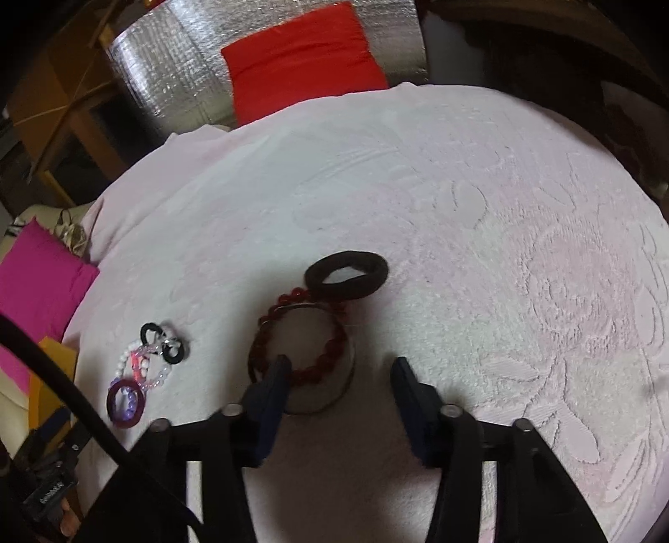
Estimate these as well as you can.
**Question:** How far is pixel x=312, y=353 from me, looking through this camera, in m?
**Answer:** 0.146 metres, roughly.

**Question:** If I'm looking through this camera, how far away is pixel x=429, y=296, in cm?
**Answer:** Around 14.6 centimetres.

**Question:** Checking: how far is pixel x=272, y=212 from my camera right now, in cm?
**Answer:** Pixel x=272, y=212 sits about 22.8 centimetres away.

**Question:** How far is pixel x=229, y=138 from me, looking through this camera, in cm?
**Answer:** 41.1 centimetres.

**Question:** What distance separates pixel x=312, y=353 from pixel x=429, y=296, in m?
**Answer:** Estimated: 0.076 metres.

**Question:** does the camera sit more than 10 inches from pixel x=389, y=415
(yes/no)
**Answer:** No.

